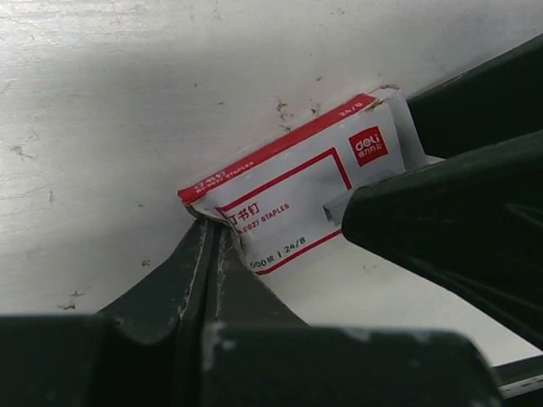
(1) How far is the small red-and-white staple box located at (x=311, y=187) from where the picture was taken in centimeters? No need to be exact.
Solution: ~15 cm
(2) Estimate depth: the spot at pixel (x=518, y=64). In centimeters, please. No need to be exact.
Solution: ~14 cm
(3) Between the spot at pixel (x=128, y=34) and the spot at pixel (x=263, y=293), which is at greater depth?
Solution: the spot at pixel (x=128, y=34)
